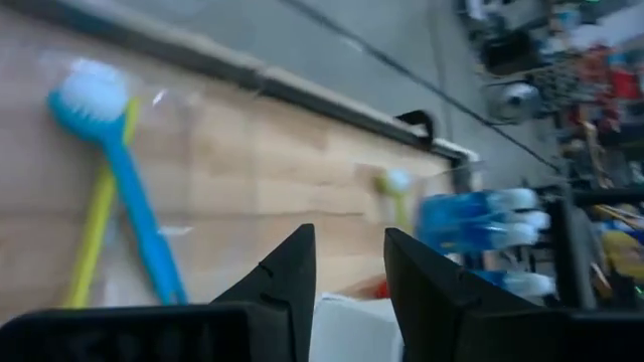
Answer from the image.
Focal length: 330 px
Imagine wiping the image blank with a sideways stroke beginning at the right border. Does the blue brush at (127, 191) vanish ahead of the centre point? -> no
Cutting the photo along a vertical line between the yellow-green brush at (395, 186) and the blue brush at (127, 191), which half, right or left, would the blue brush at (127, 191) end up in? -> left
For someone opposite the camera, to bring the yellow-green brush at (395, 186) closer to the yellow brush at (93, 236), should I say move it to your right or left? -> right
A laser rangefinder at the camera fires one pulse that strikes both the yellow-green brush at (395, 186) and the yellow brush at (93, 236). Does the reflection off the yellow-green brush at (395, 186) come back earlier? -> no
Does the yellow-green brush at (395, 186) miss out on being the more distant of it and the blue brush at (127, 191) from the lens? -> no
